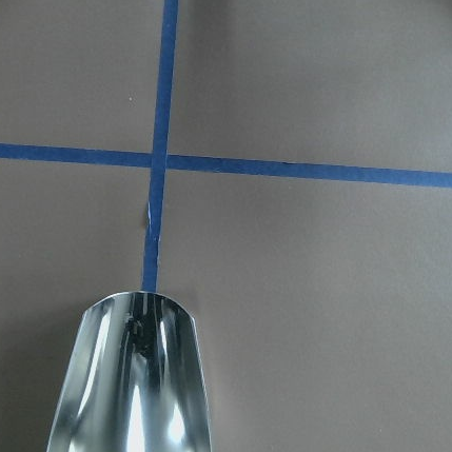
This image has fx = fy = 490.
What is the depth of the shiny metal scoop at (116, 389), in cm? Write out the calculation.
Real size ≈ 8.8 cm
Opposite edges: (62, 389), (203, 389)
Size in the image = 203 - 62 = 141 px
Depth = focal length · real size / size in the image = 490 · 8.8 / 141 = 30.6 cm
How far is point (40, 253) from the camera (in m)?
0.331
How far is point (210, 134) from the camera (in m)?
0.335
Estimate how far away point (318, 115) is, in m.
0.335
